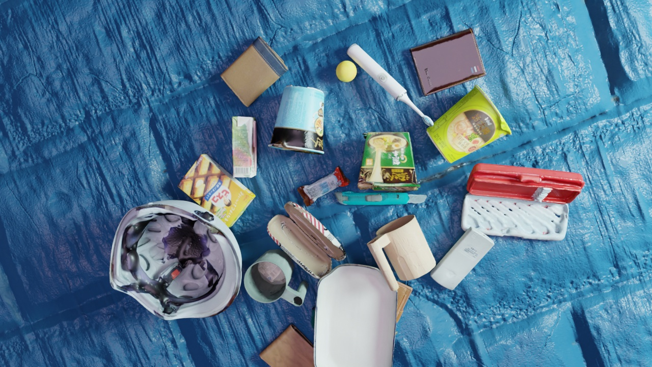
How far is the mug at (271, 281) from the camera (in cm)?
93.9
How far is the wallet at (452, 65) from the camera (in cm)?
89.9
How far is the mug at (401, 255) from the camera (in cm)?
90.2
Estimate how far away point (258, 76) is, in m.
0.92
